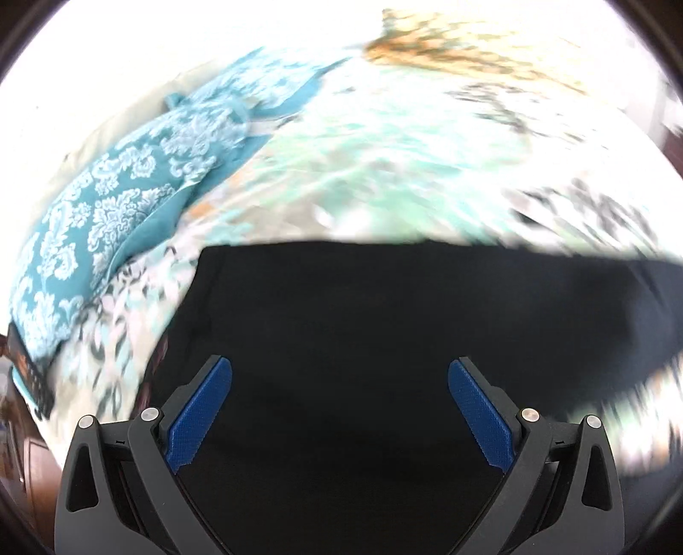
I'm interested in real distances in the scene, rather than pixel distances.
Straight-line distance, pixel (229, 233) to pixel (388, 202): 21cm.
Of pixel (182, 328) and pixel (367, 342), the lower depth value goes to pixel (367, 342).
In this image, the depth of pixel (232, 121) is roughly 45cm.
